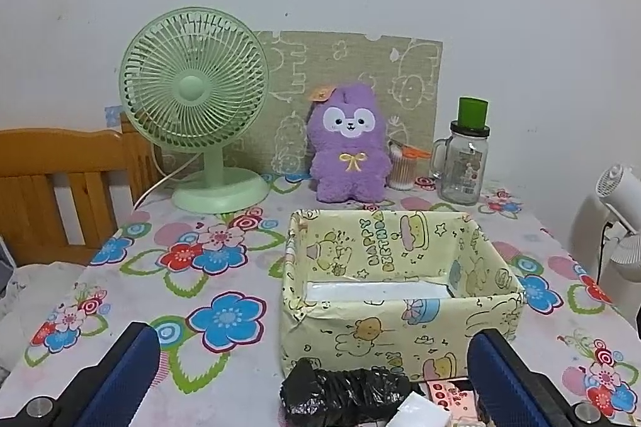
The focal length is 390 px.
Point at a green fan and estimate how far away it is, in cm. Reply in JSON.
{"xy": [194, 74], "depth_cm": 47.5}
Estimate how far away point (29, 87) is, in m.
0.668
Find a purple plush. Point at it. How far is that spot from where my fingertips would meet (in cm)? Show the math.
Where the fingertips would meet: at (311, 318), depth ≈ 13.1 cm
Purple plush: at (352, 165), depth ≈ 63.8 cm
Forward = object depth - fingertip depth = 63.8 - 13.1 = 50.7 cm
Right of the fingertips ≈ 6.6 cm
Down from the fingertips ≈ -12.0 cm
Total distance = √(forward² + right² + down²) = √(50.7² + 6.6² + (-12.0)²) = 52.5 cm
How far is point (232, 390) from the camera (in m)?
0.310
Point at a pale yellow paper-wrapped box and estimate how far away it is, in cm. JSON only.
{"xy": [419, 338], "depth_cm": 28.4}
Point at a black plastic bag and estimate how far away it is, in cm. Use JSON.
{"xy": [317, 398], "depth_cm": 25.5}
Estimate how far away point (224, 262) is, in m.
0.490
